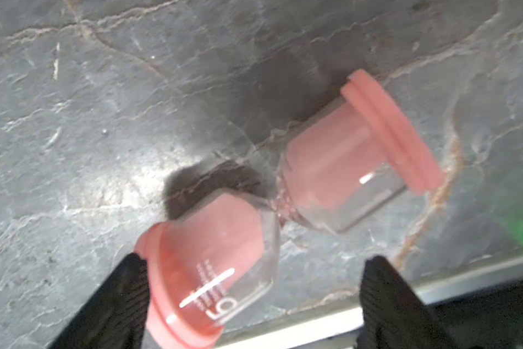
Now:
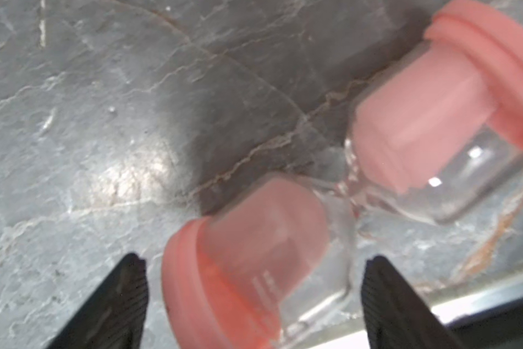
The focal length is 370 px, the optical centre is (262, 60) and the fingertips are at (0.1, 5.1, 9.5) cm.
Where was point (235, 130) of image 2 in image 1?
[199, 153]
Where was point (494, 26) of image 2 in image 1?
[373, 95]
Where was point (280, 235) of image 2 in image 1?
[224, 240]
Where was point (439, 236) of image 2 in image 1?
[358, 249]
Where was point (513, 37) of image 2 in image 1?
[384, 104]
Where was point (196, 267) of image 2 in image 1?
[158, 261]
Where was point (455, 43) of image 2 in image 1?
[351, 104]
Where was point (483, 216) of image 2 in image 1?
[393, 236]
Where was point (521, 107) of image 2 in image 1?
[390, 157]
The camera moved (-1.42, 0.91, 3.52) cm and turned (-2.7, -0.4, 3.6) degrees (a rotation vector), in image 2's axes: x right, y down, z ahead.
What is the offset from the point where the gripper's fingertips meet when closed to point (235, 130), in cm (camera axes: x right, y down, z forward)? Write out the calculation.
In image 1: (199, 153)
Lens distortion: small
With the camera's turn undone = (199, 153) rotated by (2.7, 0.4, -3.6) degrees = (208, 138)
Disparity in x = 208 - 235 = -27 px
Pixels from centre = 208 - 262 = -54 px
Depth = (focal length * move right - pixels from centre * move ahead) / disparity = (370 * (-1.42) - (-54) * 3.52) / (-27) = (-525.4 - (-190.08)) / (-27) = -335.32 / (-27) = 12.4 cm
Right of the camera = (x - centre x) * depth / focal length = (235 - 262) * 12.4 / 370 = -0.9 cm
Down from the camera = (y - centre y) * depth / focal length = (130 - 60) * 12.4 / 370 = 2.3 cm
Offset = (right, down, depth) - fingertips = (-0.9, 2.3, 12.4) - (0.1, 5.1, 9.5) = (-1.0, -2.8, 2.9) cm
Is that point where the fingertips would close? no
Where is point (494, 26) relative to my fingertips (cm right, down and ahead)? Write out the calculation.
In image 1: (373, 95)
Lens distortion: small
With the camera's turn undone = (373, 95) rotated by (2.7, 0.4, -3.6) degrees = (377, 70)
Disparity in x = 377 - 494 = -117 px
Pixels from centre = 377 - 262 = 115 px
Depth = (focal length * move right - pixels from centre * move ahead) / disparity = (370 * (-1.42) - 115 * 3.52) / (-117) = (-525.4 - 404.8) / (-117) = -930.2 / (-117) = 8.0 cm
Right of the camera = (x - centre x) * depth / focal length = (494 - 262) * 8.0 / 370 = 5.0 cm
Down from the camera = (y - centre y) * depth / focal length = (26 - 60) * 8.0 / 370 = -0.7 cm
Offset = (right, down, depth) - fingertips = (5.0, -0.7, 8.0) - (0.1, 5.1, 9.5) = (4.9, -5.8, -1.5) cm
Is that point where the fingertips would close? no
